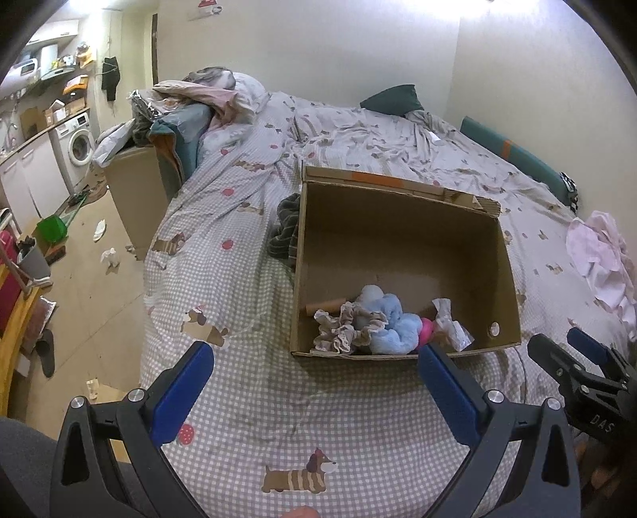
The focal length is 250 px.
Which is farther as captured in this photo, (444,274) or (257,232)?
(257,232)

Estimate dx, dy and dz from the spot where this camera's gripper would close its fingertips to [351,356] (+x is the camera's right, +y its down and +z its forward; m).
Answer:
(0.031, 0.038, 0.069)

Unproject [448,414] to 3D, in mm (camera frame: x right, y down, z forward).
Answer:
(49, 53, 70)

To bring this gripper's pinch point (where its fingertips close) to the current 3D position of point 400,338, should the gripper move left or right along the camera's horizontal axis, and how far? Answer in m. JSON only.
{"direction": "right", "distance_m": 0.089}

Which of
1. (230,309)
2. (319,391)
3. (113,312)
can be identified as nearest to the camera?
(319,391)

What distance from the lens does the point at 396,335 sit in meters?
0.24

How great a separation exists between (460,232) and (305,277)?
0.24m

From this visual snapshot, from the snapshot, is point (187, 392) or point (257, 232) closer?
point (187, 392)

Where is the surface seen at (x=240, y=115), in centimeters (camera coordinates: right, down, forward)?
(-20.6, -42.4, 54.9)

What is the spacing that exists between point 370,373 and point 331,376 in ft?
0.15

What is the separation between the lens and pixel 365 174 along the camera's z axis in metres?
0.43

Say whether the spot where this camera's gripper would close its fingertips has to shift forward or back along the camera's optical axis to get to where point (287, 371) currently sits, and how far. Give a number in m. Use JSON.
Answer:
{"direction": "forward", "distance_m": 0.122}

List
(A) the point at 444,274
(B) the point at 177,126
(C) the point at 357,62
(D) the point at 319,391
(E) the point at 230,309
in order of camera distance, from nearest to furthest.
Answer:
(D) the point at 319,391, (E) the point at 230,309, (A) the point at 444,274, (B) the point at 177,126, (C) the point at 357,62

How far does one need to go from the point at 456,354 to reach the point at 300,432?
0.590 feet

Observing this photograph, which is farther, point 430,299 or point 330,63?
point 330,63

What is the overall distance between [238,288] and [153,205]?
641mm

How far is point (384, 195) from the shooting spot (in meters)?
0.27

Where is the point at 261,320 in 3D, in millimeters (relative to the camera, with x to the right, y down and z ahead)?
(-69, 62, 301)

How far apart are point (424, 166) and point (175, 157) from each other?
0.82 metres

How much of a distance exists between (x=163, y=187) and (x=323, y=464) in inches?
24.20

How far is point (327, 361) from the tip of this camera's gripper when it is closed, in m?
0.15

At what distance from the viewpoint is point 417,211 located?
29.2 cm

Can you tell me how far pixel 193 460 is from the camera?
16.9 cm

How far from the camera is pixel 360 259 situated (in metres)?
0.34

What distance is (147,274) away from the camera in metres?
0.39

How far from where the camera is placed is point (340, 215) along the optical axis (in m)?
0.31

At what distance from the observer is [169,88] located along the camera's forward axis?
497mm
